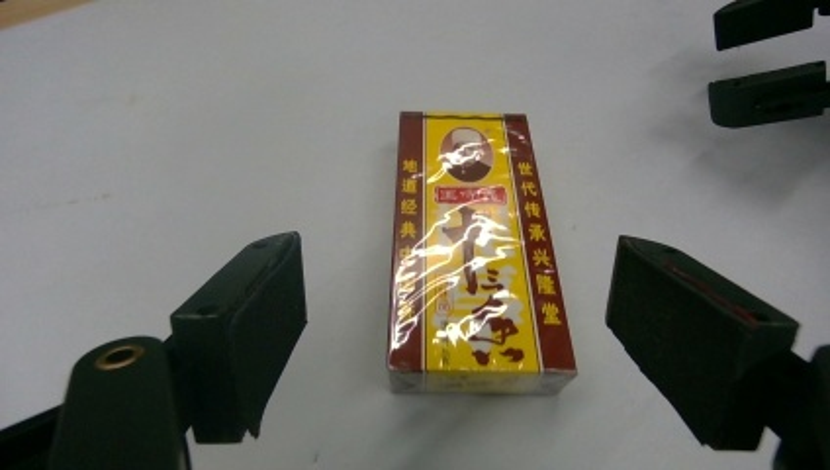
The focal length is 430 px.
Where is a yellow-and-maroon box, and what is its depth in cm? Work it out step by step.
Pixel: (476, 251)
Edges: (394, 252), (553, 252)
Size in the image = 553 - 394 = 159 px
Actual size ~ 7.6 cm
Distance from the camera = focal length * actual size / size in the image = 430 * 7.6 / 159 = 20.6 cm
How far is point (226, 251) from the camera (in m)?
0.23
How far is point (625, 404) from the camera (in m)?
0.20
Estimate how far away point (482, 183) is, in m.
0.23
